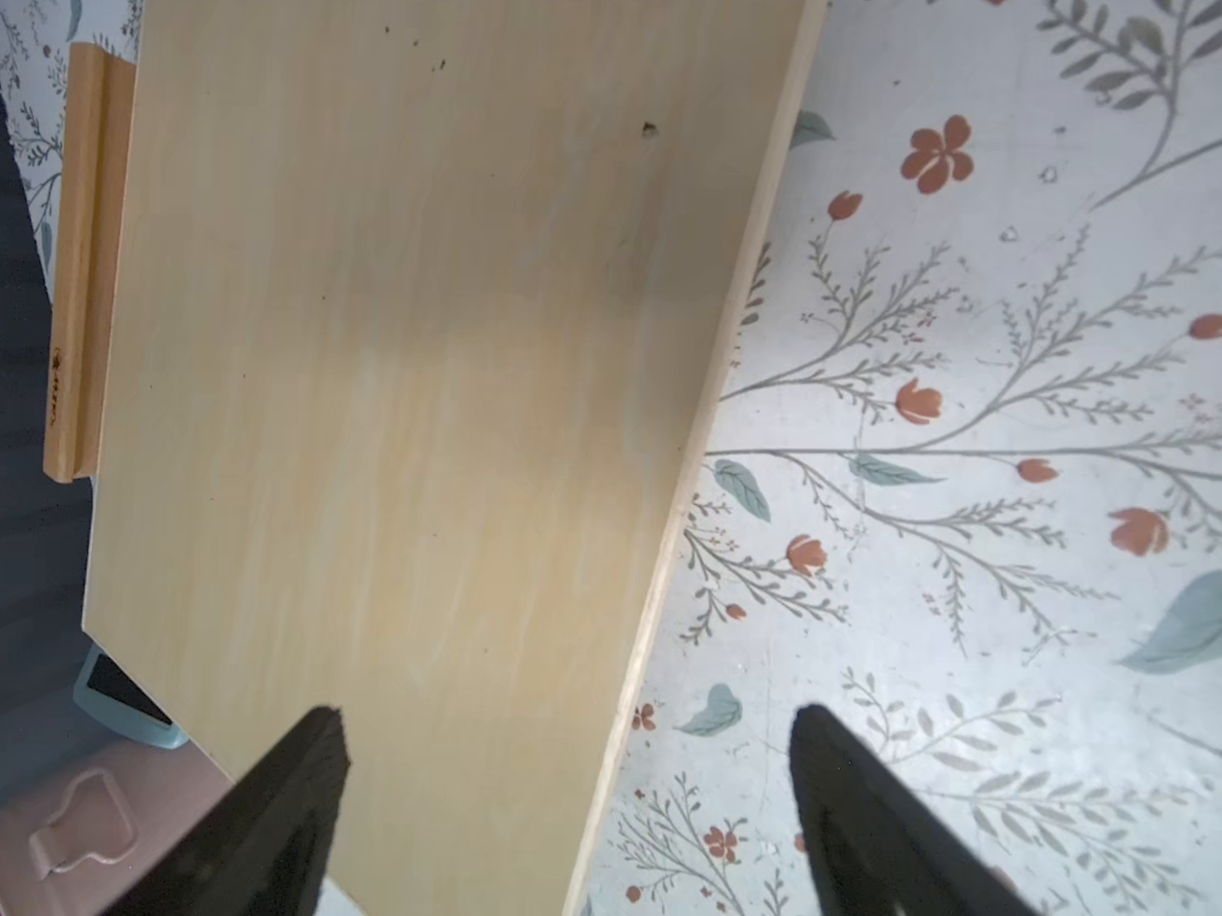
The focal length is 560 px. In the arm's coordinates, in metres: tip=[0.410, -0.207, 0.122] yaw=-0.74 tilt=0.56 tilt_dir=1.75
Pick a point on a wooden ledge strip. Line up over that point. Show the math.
Wooden ledge strip: pixel (82, 267)
Going straight down, the gripper lands at: (652, 607)
Error right in the image ≈ -0.286 m
Error up in the image ≈ 0.092 m
Image right, in the arm's axes = (cos(yaw), sin(yaw)) = (cos(-0.74), sin(-0.74)) = (0.738, -0.674)
Image up, in the arm's axes = (-sin(yaw), cos(yaw)) = (0.674, 0.738)
Move = error right · image right + error up · image up = -0.286 · (0.738, -0.674) + 0.092 · (0.674, 0.738) = (-0.149, 0.261) m
Goal = tip + move = (0.410, -0.207) + (-0.149, 0.261) = (0.261, 0.054) m
Distance to move = √((-0.149)² + 0.261²) = 0.301 m
Already lined up (within 0.02 m)? 0.301 ≥ 0.02, so no
